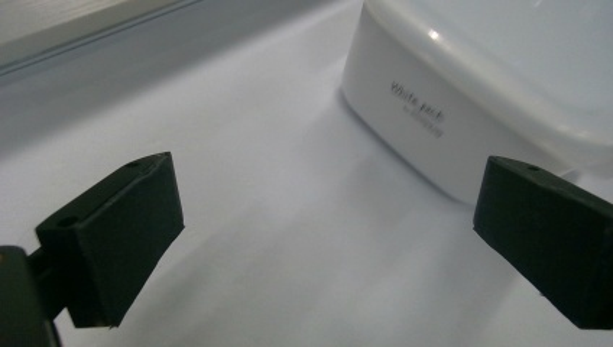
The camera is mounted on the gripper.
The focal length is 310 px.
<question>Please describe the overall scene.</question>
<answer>A glossy white object with rounded corners and small printed lettering on its side rests on a plain, pale surface at the upper right. Two dark gripper jaws extend into view from the left and right sides. A light-coloured edge or ledge runs across the upper left corner, with a soft shadow beside it.</answer>
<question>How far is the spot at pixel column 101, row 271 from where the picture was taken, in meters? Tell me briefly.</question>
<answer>Looks like 0.061m.</answer>
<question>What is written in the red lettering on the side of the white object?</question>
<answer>The lettering is dark, not red.</answer>
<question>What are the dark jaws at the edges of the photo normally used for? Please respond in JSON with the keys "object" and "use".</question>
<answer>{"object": "gripper jaws", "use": "grasping and holding objects"}</answer>
